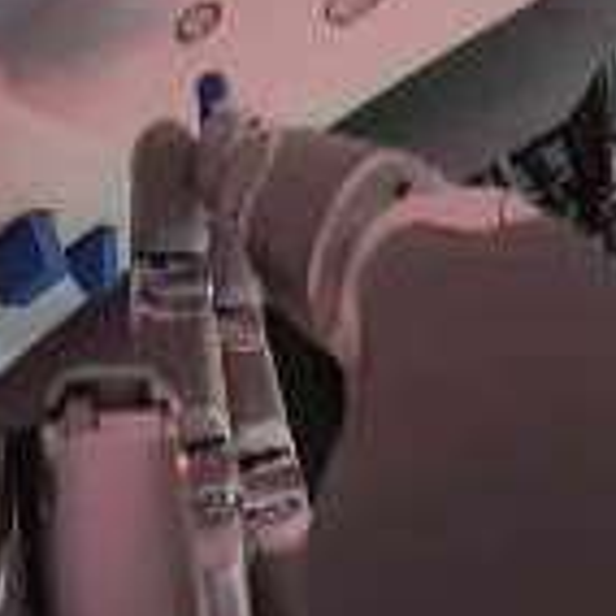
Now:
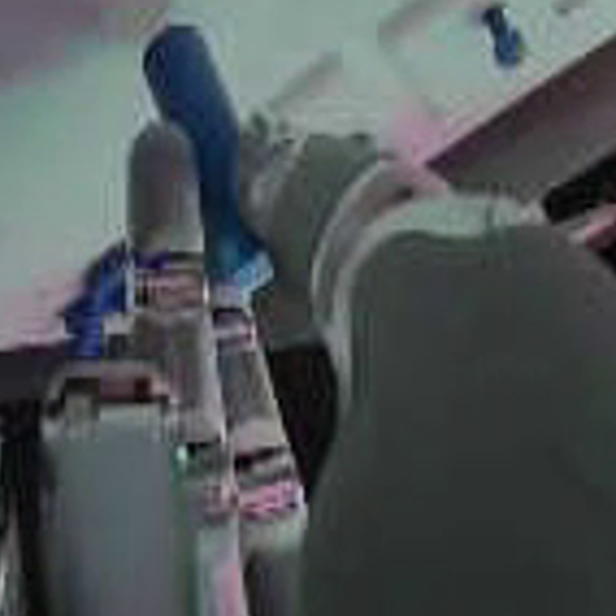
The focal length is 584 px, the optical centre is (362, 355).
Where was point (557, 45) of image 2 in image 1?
[352, 71]
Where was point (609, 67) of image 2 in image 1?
[440, 97]
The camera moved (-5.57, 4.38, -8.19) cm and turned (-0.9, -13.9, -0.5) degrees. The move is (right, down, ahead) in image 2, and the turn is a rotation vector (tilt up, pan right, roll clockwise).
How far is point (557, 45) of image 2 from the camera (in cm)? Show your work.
In image 1: (352, 71)
Lens distortion: too large to triangulate
Depth by eye ≈ 27.9 cm
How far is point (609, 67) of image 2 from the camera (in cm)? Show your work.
In image 1: (440, 97)
Lens distortion: too large to triangulate
Depth by eye ≈ 36.4 cm
